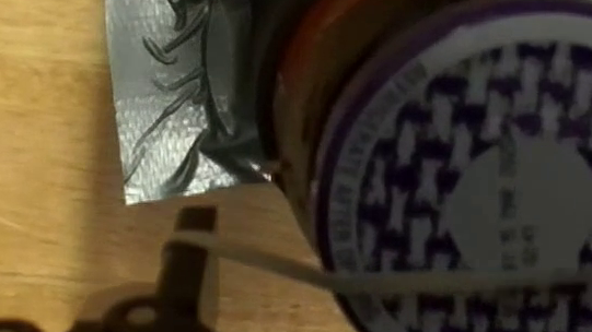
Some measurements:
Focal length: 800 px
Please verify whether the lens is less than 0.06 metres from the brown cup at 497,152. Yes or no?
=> No.
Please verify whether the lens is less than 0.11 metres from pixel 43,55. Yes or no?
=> No.
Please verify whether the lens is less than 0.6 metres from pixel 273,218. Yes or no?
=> Yes.
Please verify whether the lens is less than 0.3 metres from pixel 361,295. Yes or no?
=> Yes.
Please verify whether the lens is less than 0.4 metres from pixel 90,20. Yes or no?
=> Yes.
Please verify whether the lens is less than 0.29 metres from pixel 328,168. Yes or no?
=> Yes.
